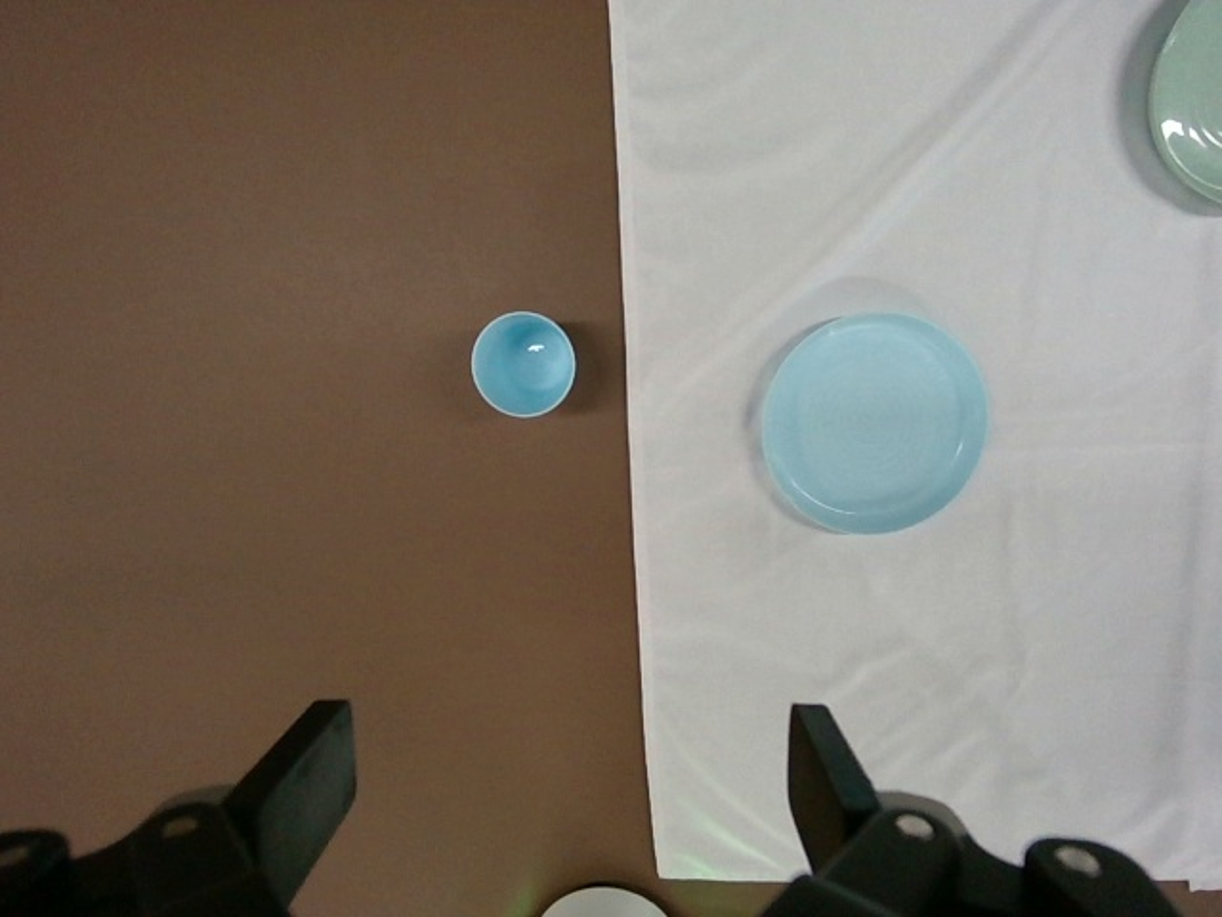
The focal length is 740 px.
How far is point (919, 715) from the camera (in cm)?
67.0
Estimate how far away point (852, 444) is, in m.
0.625
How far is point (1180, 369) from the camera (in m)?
0.607
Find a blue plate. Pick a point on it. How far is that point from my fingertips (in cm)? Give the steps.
Where the fingertips would meet: pixel (570, 746), depth ~ 16.4 cm
Blue plate: pixel (873, 423), depth ~ 62.1 cm
Ahead = object depth - fingertip depth = 62.1 - 16.4 = 45.7 cm
Right of the fingertips ~ 22.6 cm
Down from the fingertips ~ -9.9 cm
Distance = sqrt(ahead**2 + right**2 + down**2) = sqrt(45.7**2 + 22.6**2 + (-9.9)**2) = 51.9 cm
